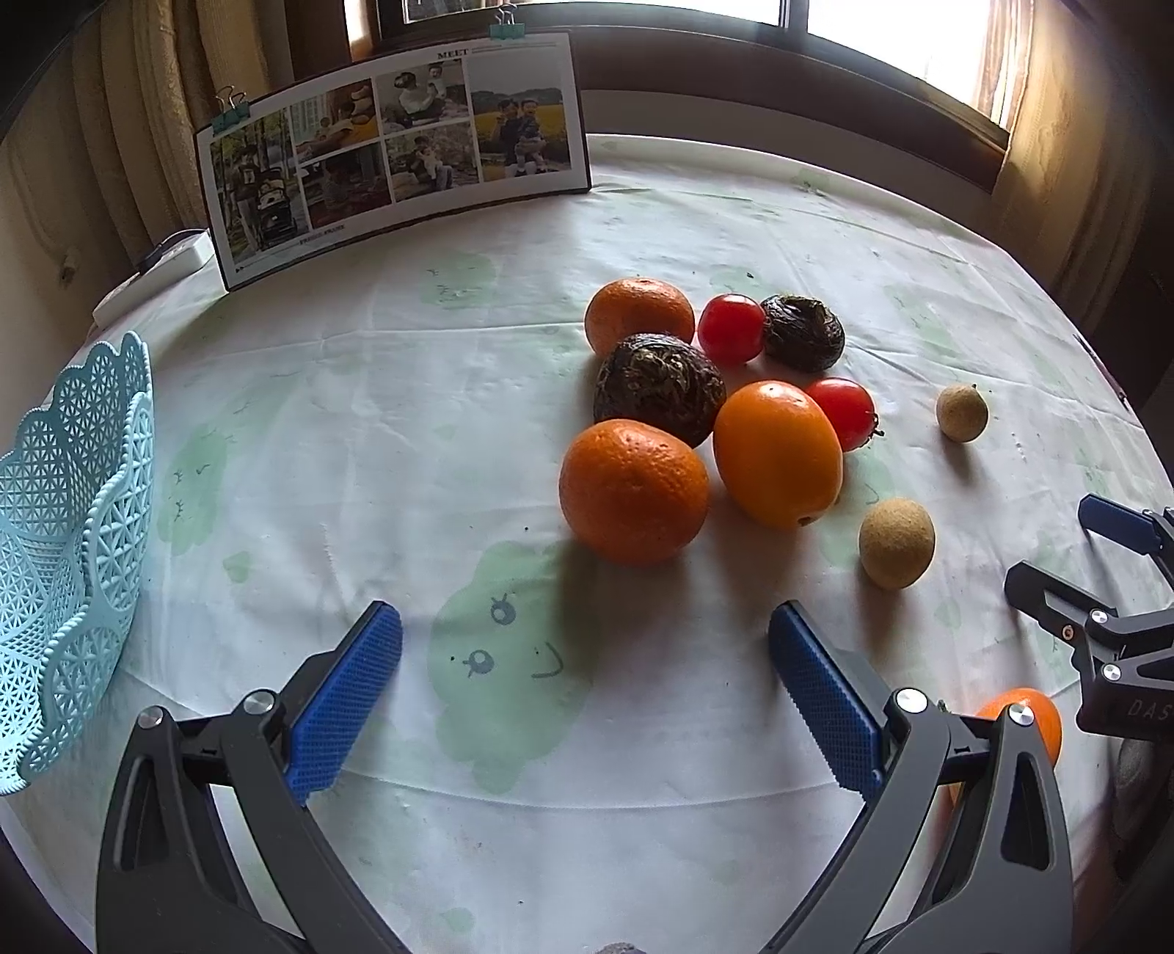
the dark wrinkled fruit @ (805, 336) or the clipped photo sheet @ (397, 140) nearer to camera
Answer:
The dark wrinkled fruit.
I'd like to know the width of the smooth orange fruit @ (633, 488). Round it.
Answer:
Around 0.04 meters.
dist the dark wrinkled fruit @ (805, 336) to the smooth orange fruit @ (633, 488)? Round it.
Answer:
Around 0.11 meters.
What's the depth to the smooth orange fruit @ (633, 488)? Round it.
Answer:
Around 0.10 meters.
